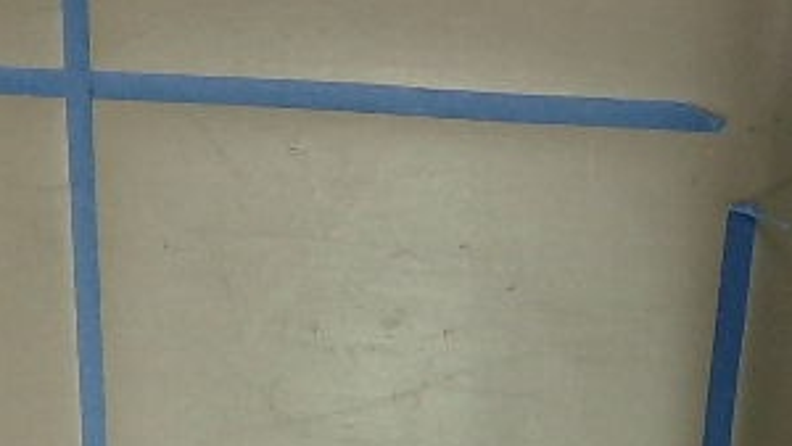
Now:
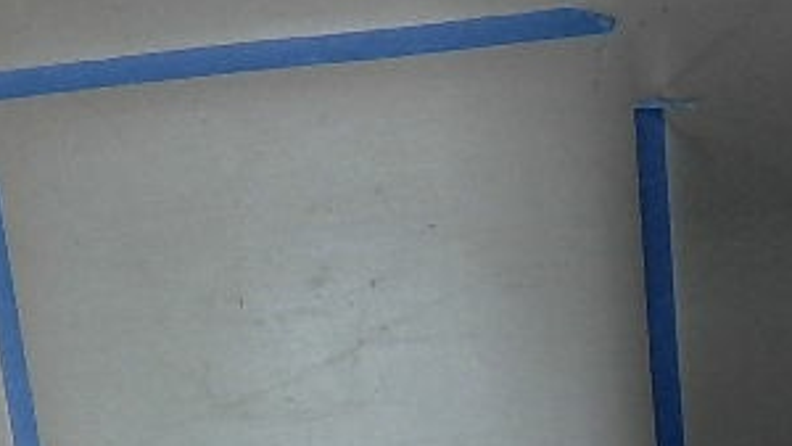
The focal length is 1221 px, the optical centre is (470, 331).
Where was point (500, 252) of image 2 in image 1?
[574, 323]
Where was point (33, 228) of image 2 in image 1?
[125, 226]
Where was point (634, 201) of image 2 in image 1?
[714, 298]
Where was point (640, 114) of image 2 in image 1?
[733, 216]
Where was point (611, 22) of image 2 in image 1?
[720, 122]
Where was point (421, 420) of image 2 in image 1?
out of view
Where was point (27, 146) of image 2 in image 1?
[130, 148]
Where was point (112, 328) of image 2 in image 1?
[189, 333]
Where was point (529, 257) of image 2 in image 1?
[601, 333]
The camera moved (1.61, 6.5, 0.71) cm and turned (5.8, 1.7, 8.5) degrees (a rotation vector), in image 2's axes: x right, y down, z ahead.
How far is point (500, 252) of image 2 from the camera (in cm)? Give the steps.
Match in image 1: (574, 323)
Lens distortion: small
Without the rotation = (574, 323) rotated by (-5.8, -1.7, -8.5) degrees = (545, 434)
Disparity in y = 434 − 252 = 182 px
Pixels from centre = 434 − 331 = 103 px
Depth = (focal length × move down − pixels from centre × move ahead) ÷ disparity = (1221 × 6.5 − 103 × 0.71) ÷ 182 = (7936.5 − 73.13) ÷ 182 = 7863.37 ÷ 182 = 43.2 cm
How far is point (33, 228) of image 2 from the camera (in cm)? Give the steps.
Match in image 1: (125, 226)
Lens distortion: small
Without the rotation = (125, 226) rotated by (-5.8, -1.7, -8.5) degrees = (83, 404)
Disparity in y = 404 − 228 = 176 px
Pixels from centre = 404 − 331 = 73 px
Depth = (focal length × move down − pixels from centre × move ahead) ÷ disparity = (1221 × 6.5 − 73 × 0.71) ÷ 176 = (7936.5 − 51.83) ÷ 176 = 7884.67 ÷ 176 = 44.8 cm
